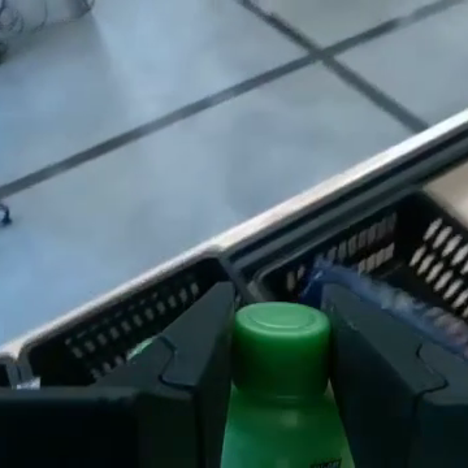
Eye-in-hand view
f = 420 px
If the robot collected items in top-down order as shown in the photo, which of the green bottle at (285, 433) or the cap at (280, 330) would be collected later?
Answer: The green bottle.
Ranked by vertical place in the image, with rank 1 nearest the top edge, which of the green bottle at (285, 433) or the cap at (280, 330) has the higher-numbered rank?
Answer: The green bottle.
